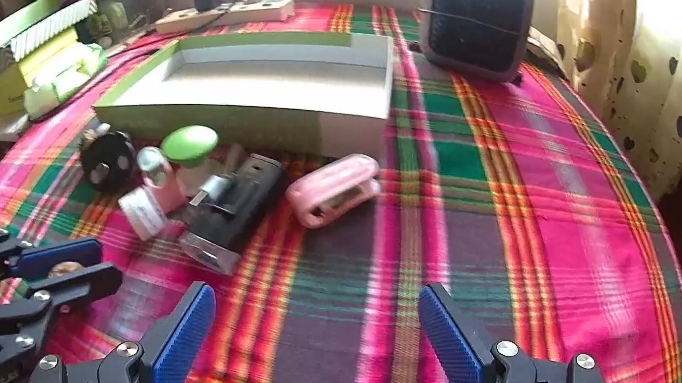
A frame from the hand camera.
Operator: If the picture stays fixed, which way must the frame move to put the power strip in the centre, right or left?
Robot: left
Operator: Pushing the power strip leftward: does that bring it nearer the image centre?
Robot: no
